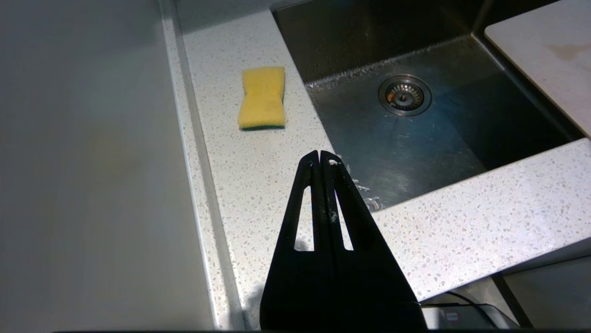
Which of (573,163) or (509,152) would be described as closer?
(573,163)

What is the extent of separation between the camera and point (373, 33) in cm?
59.7

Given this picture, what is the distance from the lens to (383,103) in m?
0.619

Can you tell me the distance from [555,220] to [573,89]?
193 mm

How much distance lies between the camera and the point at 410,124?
23.53 inches

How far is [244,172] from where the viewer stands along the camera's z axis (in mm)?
375

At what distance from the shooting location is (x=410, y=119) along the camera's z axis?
0.601 m

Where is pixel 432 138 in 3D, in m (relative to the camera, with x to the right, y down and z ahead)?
(0.261, -0.064, 0.582)

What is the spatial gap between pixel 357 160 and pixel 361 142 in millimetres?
41

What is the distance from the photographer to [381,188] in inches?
21.37

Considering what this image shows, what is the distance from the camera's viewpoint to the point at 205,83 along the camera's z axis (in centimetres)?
44.4

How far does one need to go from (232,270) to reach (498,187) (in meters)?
0.312

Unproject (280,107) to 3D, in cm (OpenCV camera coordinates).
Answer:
(-2.2, -8.4, 39.4)

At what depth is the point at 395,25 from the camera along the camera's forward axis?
1.964ft

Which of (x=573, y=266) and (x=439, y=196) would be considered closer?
(x=439, y=196)

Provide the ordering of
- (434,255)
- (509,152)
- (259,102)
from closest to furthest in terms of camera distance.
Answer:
(434,255) < (259,102) < (509,152)

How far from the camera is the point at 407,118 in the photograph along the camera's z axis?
1.980 feet

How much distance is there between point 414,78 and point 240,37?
381 millimetres

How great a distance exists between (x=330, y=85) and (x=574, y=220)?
0.468 meters

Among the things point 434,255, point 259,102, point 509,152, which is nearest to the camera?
point 434,255

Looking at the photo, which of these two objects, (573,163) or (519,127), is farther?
(519,127)

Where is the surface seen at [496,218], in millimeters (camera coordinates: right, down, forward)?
(216, 51, 326)

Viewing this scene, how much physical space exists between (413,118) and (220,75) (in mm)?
381
